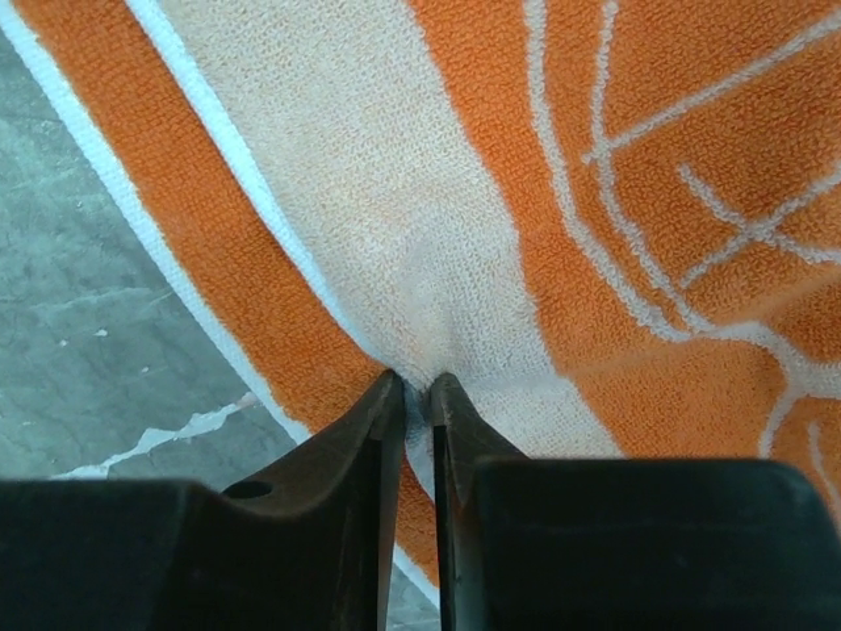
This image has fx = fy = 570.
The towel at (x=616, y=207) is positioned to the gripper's right.
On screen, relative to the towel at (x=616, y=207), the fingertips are lower.
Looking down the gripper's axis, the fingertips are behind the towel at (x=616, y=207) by 3 centimeters.
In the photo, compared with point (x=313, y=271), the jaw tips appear lower.
